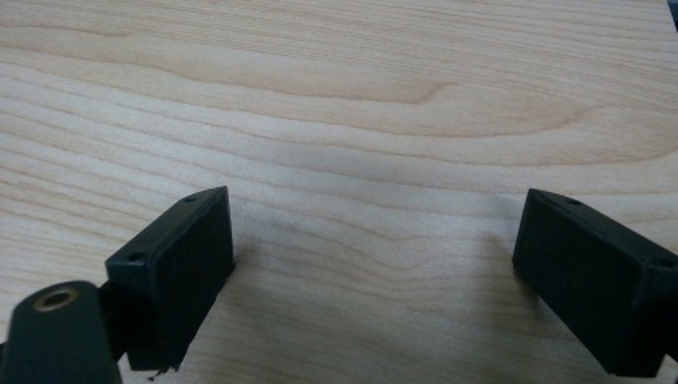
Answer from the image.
Question: Of the surface at (x=327, y=332) and the surface at (x=120, y=178), which sits deeper in the scene?
Answer: That would be the surface at (x=120, y=178).

Question: What's the length of the vector from the surface at (x=566, y=104) to the surface at (x=120, y=178)? Report lengths in centimetres.
Answer: Roughly 15.9 centimeters.

Question: Of the surface at (x=24, y=85) and the surface at (x=40, y=282), which has the smaller depth?
Answer: The surface at (x=40, y=282).

Question: Would you say the surface at (x=566, y=104) sits under 30 centimeters away from the camera?
Answer: Yes.

Question: How far is the surface at (x=96, y=191) from where the picture was taken? Report lengths in centimetres.
Answer: Close to 11.2 centimeters.

Question: How far from the camera would you say the surface at (x=411, y=196) is? Report lengths in centimetres.
Answer: Somewhere near 11.0 centimeters.

